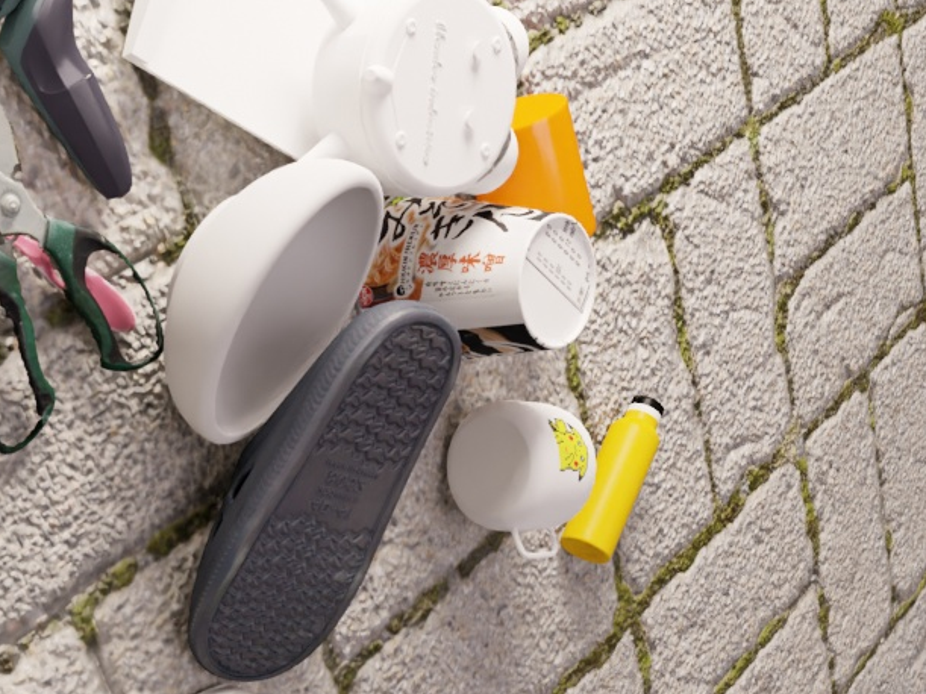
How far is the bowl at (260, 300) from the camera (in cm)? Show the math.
Endpoints: (371, 171), (176, 408)
Real size ≈ 17.6 cm
Size in the image = √((371 - 176)² + (408 - 171)²) = 307 px
Focal length ≈ 1390 px
Distance from the camera = focal length · real size / size in the image = 1390 · 17.6 / 307 = 79.7 cm
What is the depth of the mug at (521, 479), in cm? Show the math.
Endpoints: (446, 470), (597, 470)
Real size ≈ 10.8 cm
Size in the image = 597 - 446 = 151 px
Distance from the camera = focal length · real size / size in the image = 1390 · 10.8 / 151 = 99.4 cm
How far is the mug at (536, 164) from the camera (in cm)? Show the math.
Endpoints: (519, 97), (593, 233)
Real size ≈ 11.2 cm
Size in the image = √((593 - 519)² + (233 - 97)²) = 155 px
Distance from the camera = focal length · real size / size in the image = 1390 · 11.2 / 155 = 100.4 cm
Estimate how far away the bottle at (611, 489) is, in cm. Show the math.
Endpoints: (652, 397), (580, 559)
Real size ≈ 14.6 cm
Size in the image = √((652 - 580)² + (559 - 397)²) = 177 px
Distance from the camera = focal length · real size / size in the image = 1390 · 14.6 / 177 = 114.7 cm
